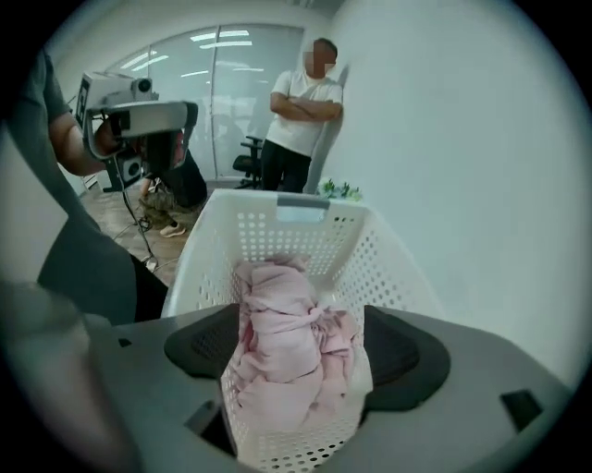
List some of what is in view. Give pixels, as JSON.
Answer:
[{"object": "pink garment", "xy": [282, 345]}]

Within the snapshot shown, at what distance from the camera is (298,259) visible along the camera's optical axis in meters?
0.28

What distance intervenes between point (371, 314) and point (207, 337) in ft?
0.29

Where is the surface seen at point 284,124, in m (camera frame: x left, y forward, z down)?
(0.079, 0.747, -0.695)

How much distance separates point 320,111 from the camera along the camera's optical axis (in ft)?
2.11

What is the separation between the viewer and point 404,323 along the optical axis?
0.174 feet

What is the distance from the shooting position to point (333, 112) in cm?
65.7

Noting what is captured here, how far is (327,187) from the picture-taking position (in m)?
0.41

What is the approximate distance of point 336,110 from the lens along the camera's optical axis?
653 millimetres

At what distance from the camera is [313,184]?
1.27 m

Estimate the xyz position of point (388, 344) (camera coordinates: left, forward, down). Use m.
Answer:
(-0.050, 0.056, 0.060)

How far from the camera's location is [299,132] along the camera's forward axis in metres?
0.76
